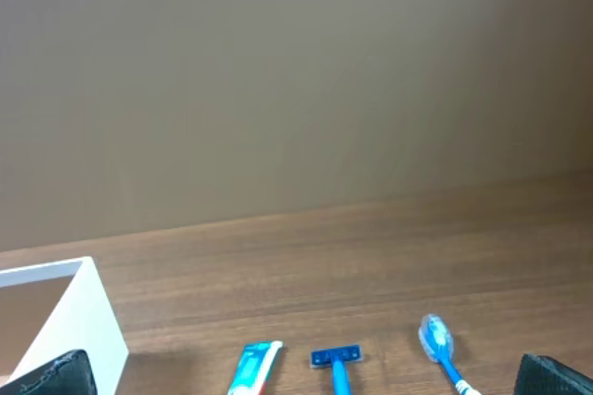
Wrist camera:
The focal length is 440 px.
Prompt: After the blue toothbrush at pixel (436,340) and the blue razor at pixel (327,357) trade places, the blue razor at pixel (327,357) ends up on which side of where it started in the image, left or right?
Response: right

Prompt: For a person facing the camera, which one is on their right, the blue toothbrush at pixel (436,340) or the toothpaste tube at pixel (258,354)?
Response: the toothpaste tube

